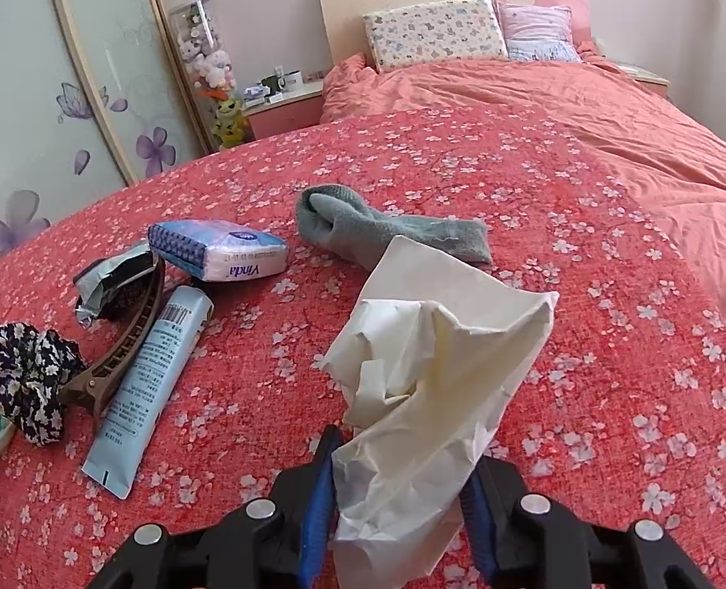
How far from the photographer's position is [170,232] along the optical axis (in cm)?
18.5

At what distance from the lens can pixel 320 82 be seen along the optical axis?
5.929 ft

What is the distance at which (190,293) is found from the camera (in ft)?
0.580

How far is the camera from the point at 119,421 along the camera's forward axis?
14.0 cm

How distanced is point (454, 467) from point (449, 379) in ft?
0.071

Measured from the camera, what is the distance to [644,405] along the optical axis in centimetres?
11.1

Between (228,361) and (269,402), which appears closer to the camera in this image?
(269,402)

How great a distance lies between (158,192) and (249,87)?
1.914 metres

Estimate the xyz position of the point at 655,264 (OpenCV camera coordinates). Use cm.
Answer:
(15.0, -2.0, 15.8)

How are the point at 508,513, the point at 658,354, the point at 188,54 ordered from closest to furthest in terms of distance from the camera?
the point at 508,513
the point at 658,354
the point at 188,54

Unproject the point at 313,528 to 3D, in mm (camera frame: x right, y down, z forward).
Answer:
(-11, 48, 69)

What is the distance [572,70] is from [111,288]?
191.5 cm

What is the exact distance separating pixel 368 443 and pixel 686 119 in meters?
1.636

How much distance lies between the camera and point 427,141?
30.0 centimetres

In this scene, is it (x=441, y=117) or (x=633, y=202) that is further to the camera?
(x=441, y=117)

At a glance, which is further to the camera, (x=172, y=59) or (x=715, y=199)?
(x=172, y=59)

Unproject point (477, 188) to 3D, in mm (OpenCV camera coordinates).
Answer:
(71, -69, 232)

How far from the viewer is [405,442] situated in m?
0.091

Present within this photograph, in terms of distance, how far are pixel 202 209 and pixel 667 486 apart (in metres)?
0.339

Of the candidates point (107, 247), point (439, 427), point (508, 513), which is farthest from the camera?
point (107, 247)

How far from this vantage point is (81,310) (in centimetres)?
15.7

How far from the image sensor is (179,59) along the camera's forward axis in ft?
5.497

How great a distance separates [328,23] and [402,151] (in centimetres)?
188.4
